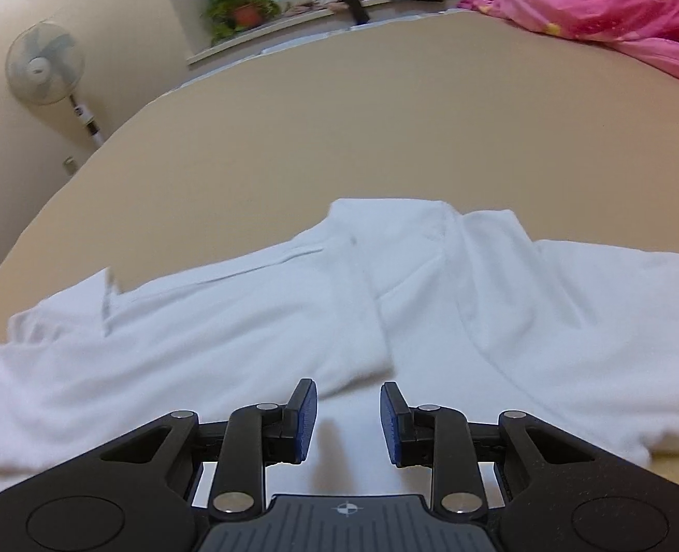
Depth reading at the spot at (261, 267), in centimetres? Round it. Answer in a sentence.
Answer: The distance between the lens and the spot at (261, 267) is 28 cm.
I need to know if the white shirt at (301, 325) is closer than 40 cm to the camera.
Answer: Yep.
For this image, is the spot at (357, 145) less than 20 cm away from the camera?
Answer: Nope.
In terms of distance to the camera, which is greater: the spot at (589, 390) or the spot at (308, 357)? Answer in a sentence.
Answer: Of the pair the spot at (589, 390) and the spot at (308, 357), the one farther out is the spot at (308, 357).
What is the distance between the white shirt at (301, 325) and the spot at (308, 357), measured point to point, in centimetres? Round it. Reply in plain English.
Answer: Straight-line distance, the white shirt at (301, 325) to the spot at (308, 357): 3 cm.
